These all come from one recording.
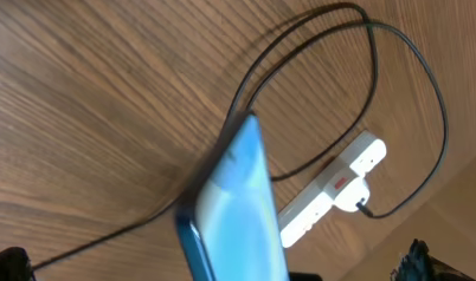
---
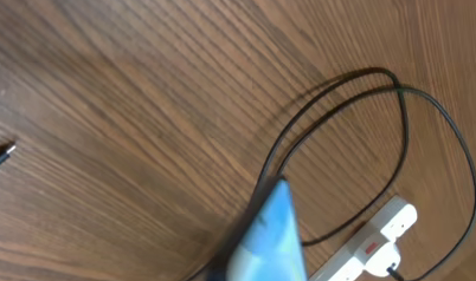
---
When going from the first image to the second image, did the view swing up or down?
Up.
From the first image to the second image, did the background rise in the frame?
No.
